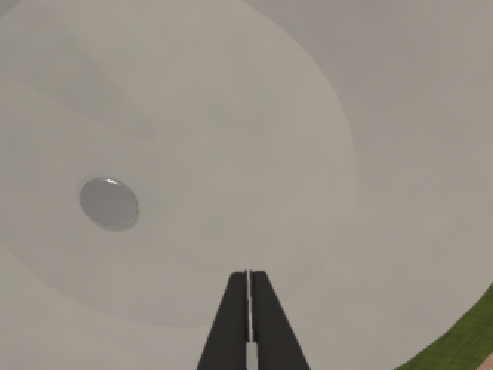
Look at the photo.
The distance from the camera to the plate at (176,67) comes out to 10.0 cm.
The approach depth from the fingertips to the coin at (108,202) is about 3.6 cm.
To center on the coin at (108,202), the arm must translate left.
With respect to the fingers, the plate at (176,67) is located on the left.
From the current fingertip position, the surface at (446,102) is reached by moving 5.7 cm right, 4.2 cm up and 2.2 cm forward.
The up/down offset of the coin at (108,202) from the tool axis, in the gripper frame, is 0.5 cm up.
